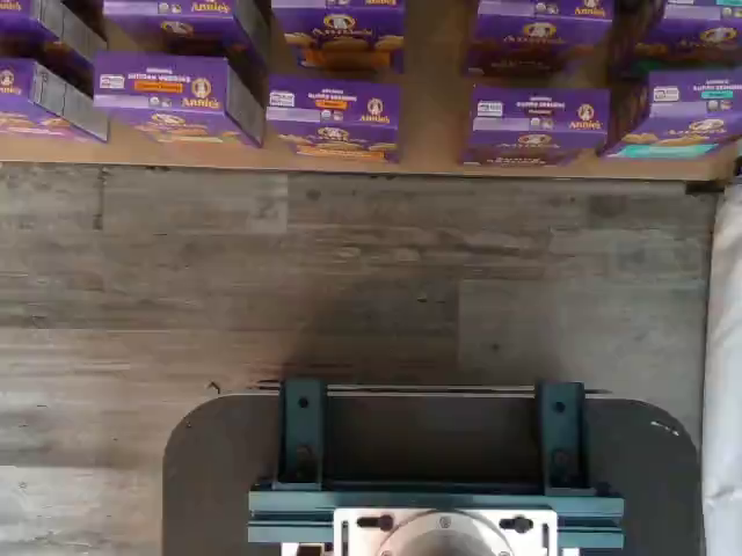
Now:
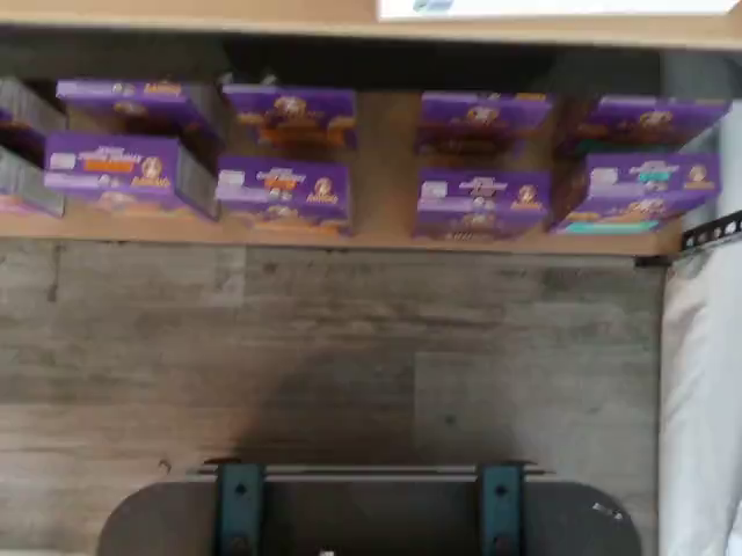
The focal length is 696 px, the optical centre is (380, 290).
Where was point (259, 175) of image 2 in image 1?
[310, 96]
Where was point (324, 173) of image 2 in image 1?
[375, 93]
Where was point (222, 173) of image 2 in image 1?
[272, 94]
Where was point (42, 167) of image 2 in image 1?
[89, 89]
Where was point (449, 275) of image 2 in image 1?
[494, 201]
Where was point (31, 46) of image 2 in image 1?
out of view
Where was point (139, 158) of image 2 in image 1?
[188, 78]
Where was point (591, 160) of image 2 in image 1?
[653, 78]
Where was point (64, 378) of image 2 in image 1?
[113, 304]
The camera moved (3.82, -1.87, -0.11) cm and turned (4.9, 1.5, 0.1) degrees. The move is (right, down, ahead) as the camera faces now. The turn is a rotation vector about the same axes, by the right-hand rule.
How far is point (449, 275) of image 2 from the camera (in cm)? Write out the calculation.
In image 1: (494, 201)
Lens distortion: small
Corrected for the turn = (494, 201) rotated by (-4.9, -1.5, -0.1) degrees = (475, 261)
Shift in x = 475 − 449 = 26 px
Pixels from centre = 475 − 380 = 95 px
Depth = (focal length × move right − pixels from centre × move ahead) ÷ shift = (696 × 3.82 − 95 × (-0.11)) ÷ 26 = (2658.72 − (-10.45)) ÷ 26 = 2669.17 ÷ 26 = 102.7 cm
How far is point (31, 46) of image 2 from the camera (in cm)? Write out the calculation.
In image 1: out of view, so can't triangulate
Depth ≈ 31.5 cm
